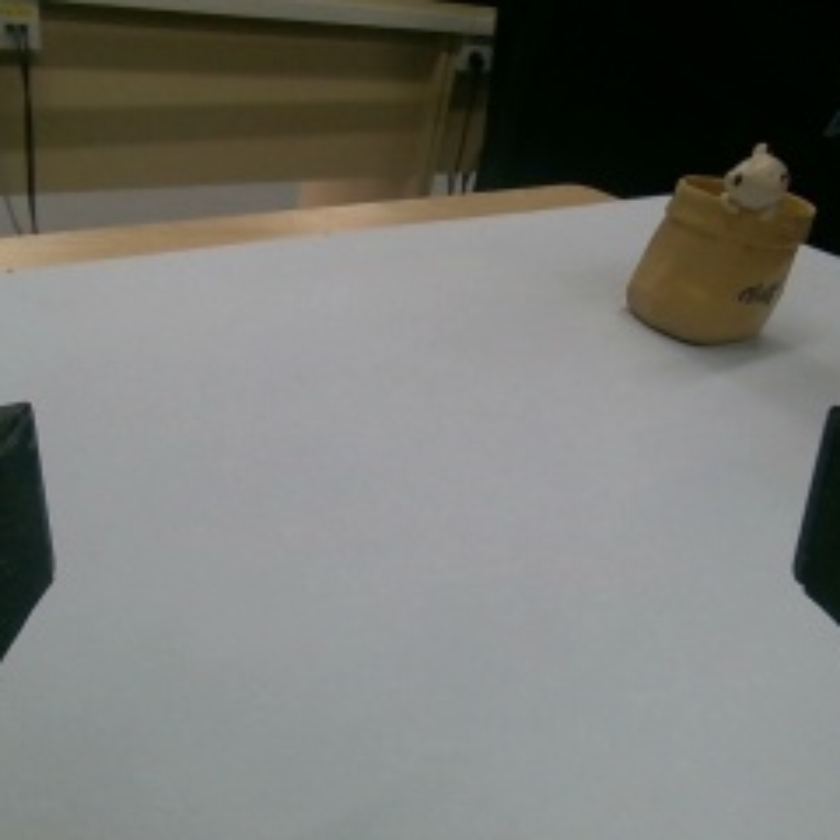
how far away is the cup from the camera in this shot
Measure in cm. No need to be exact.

40

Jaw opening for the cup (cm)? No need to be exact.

7

